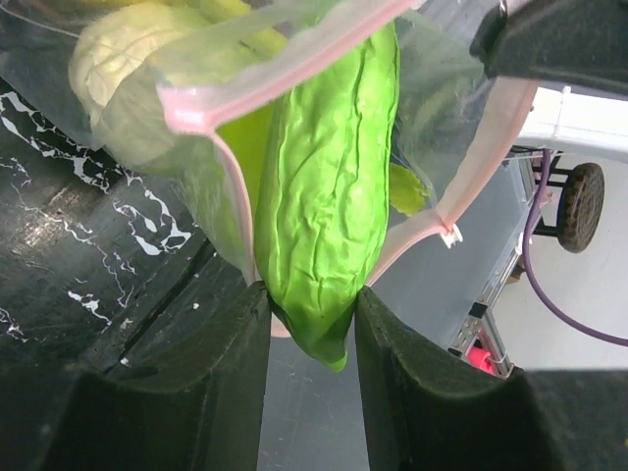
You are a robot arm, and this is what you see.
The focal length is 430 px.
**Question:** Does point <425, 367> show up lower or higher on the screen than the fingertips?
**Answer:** lower

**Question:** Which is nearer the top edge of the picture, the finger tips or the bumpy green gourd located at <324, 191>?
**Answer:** the bumpy green gourd located at <324, 191>

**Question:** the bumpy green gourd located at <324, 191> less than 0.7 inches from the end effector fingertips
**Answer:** no

